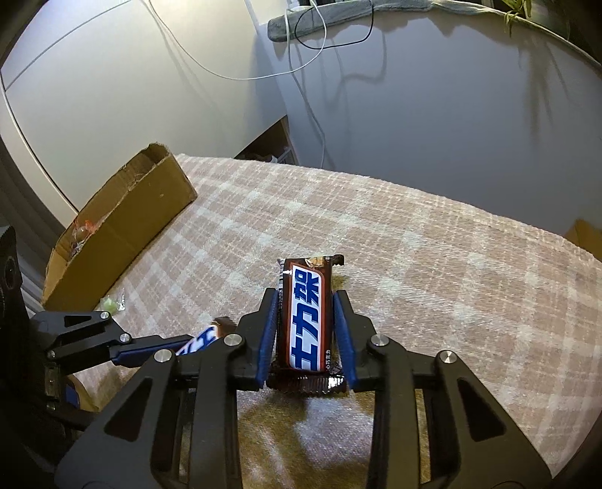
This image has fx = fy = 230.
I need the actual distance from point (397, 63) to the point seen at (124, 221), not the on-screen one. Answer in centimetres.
Approximately 57.4 cm

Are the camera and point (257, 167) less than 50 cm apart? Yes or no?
Yes

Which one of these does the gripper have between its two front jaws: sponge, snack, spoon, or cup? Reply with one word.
Snack

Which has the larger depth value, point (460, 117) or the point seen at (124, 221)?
Point (460, 117)

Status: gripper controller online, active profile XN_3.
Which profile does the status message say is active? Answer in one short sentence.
The active profile is XN_3.

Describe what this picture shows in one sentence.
A black gripper with blue-lined jaws is around a brown-wrapped bar with a blue and white label, above a checked cloth with a cardboard box off to the left.

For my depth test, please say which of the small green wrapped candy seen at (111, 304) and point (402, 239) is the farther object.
The small green wrapped candy seen at (111, 304)

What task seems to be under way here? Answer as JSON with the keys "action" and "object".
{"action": "grasping", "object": "wrapped candy bar"}

